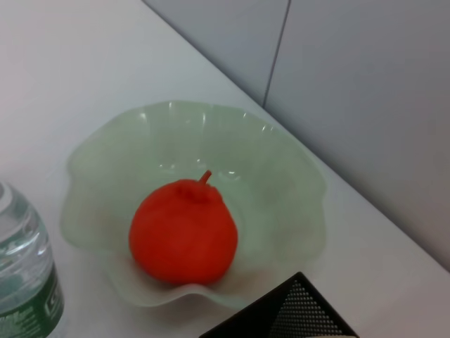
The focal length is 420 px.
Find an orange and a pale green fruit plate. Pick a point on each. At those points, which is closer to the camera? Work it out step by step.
Orange: pixel (184, 231), depth ≈ 30.7 cm
Pale green fruit plate: pixel (281, 177), depth ≈ 39.3 cm
Compare the depths: 30.7 < 39.3
Closer to the camera: orange
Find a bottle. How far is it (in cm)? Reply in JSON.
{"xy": [24, 282], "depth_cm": 22.6}
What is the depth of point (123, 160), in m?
0.387
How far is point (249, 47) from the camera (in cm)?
51.2
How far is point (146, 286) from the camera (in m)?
0.312
